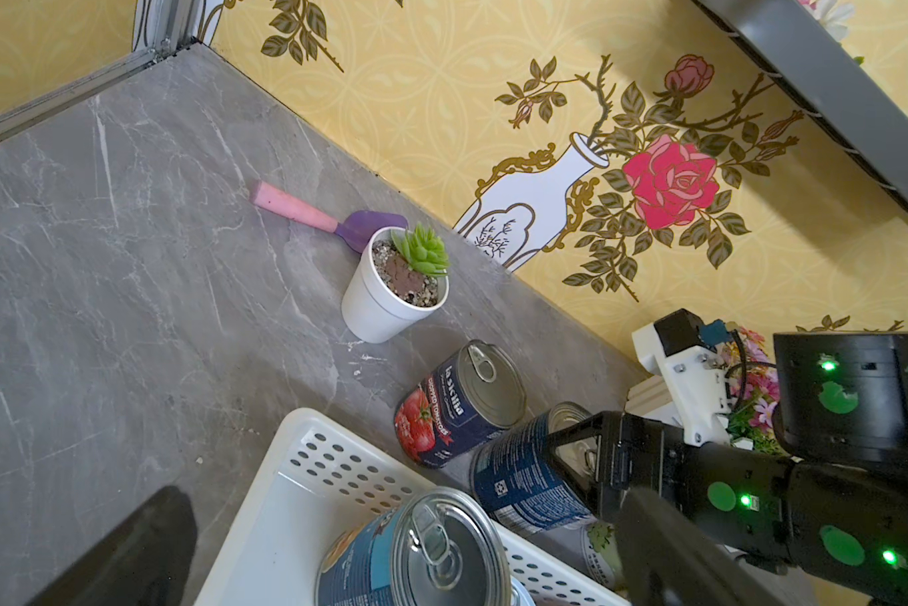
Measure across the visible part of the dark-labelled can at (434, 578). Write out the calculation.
Real size ≈ 13.1 cm
Edges: (316, 579), (508, 578)
Size in pixels = √((508 − 316)² + (579 − 578)²) = 192 px
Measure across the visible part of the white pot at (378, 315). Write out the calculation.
Real size ≈ 7.6 cm
Edges: (359, 261), (415, 322)
Size in pixels = √((415 − 359)² + (322 − 261)²) = 83 px
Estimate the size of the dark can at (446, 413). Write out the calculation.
Real size ≈ 12.3 cm
Edges: (401, 443), (515, 368)
Size in pixels = √((515 − 401)² + (443 − 368)²) = 136 px
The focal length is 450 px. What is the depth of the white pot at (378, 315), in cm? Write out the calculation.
Distance = focal length × real size ÷ size in pixels = 450 × 7.6 ÷ 83 = 41.2 cm
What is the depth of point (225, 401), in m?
0.361
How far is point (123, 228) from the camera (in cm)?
39.7
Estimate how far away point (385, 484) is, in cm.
32.6
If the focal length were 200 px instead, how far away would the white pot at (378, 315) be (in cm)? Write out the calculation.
Distance = focal length × real size ÷ size in pixels = 200 × 7.6 ÷ 83 = 18.3 cm
